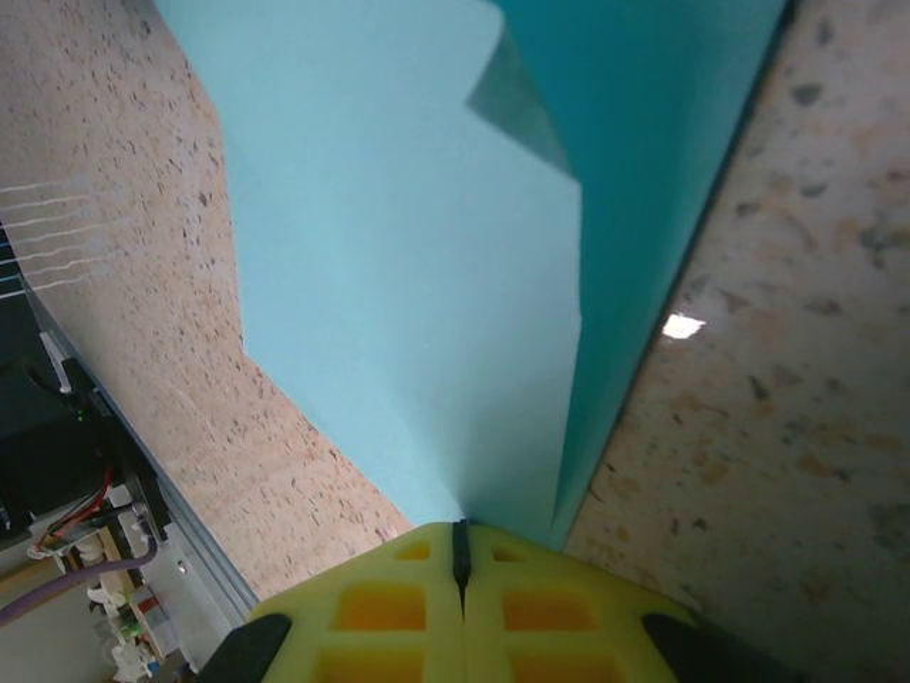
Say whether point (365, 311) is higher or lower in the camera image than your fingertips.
higher

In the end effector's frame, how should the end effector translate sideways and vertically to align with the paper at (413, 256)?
left 0.3 inches / up 1.9 inches

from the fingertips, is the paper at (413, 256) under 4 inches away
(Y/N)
Y

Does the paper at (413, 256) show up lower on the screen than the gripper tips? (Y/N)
N

